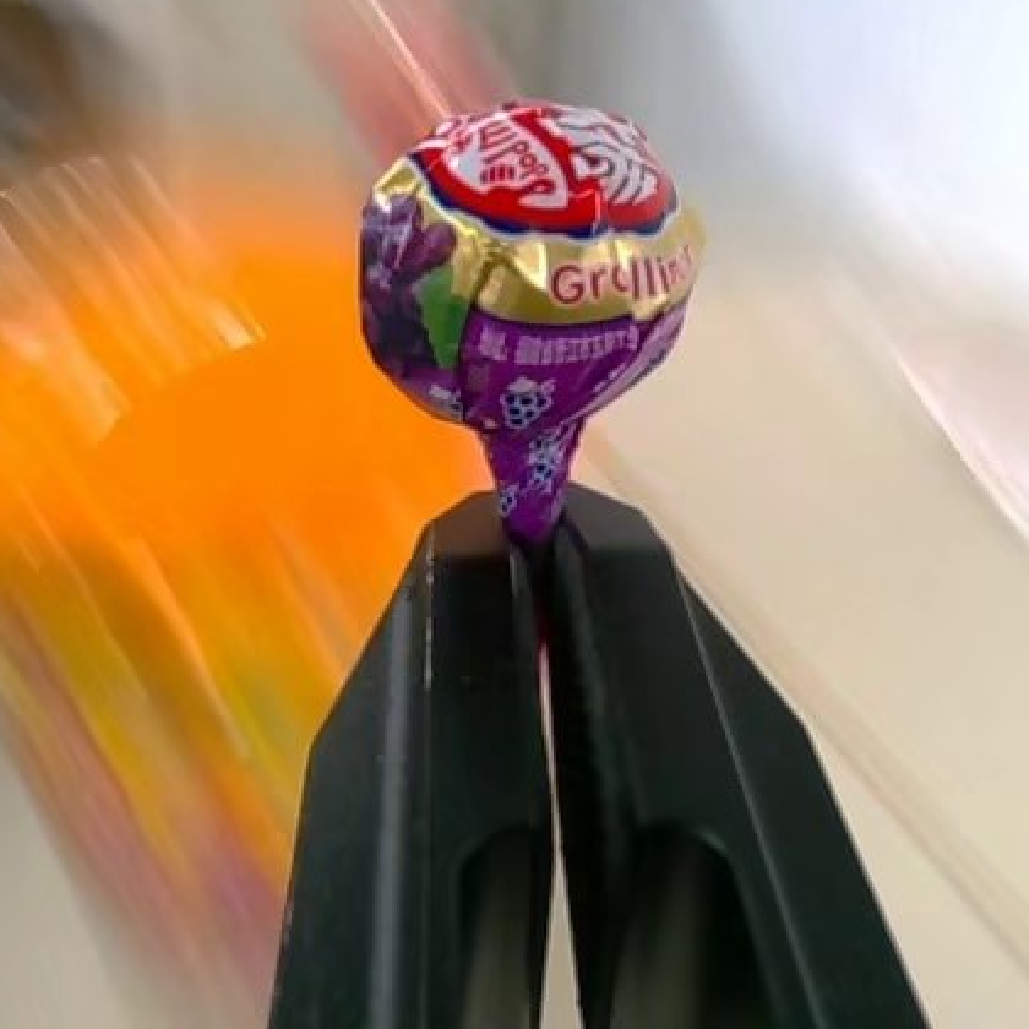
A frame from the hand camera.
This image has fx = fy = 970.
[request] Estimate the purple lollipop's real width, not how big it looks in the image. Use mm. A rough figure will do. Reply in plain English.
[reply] The purple lollipop measures 28 mm across.
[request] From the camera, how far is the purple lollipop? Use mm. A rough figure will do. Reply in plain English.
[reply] From the viewpoint of this photo, the purple lollipop is 71 mm away.
